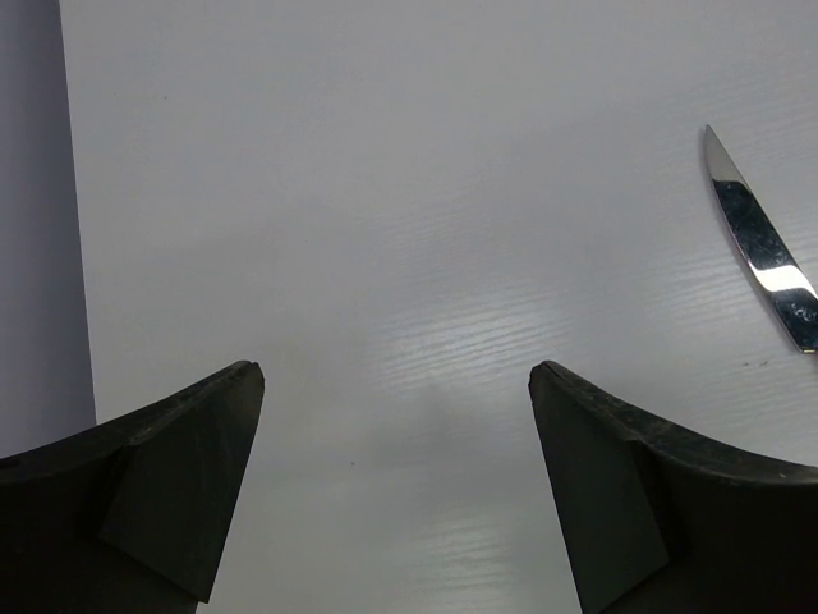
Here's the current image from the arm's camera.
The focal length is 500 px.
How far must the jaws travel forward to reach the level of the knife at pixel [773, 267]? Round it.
0.07 m
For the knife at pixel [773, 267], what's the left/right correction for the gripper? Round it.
Right 0.17 m
